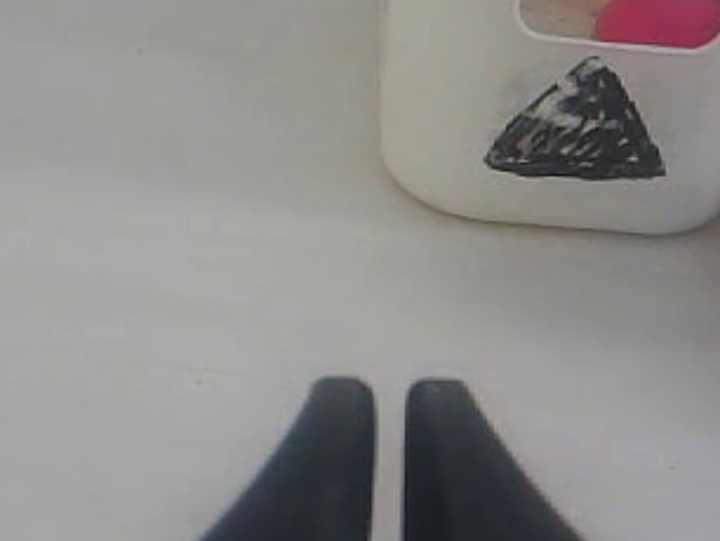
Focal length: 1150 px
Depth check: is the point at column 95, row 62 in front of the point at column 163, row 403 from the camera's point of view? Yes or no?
No.
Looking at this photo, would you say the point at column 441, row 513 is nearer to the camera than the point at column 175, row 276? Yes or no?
Yes.
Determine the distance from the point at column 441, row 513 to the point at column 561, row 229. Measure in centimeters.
39 centimeters.
